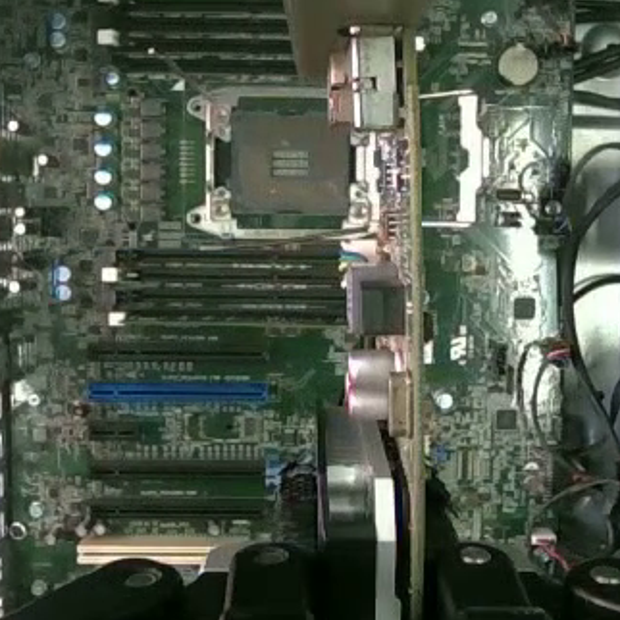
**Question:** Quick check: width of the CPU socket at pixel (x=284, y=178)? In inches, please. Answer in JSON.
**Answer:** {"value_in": 2.9}

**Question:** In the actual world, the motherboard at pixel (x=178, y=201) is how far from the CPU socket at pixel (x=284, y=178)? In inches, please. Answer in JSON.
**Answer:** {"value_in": 2.1}

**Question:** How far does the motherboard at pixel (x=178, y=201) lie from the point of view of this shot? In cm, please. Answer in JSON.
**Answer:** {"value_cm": 38.1}

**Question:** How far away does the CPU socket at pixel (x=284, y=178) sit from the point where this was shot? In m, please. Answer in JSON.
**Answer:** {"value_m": 0.380}

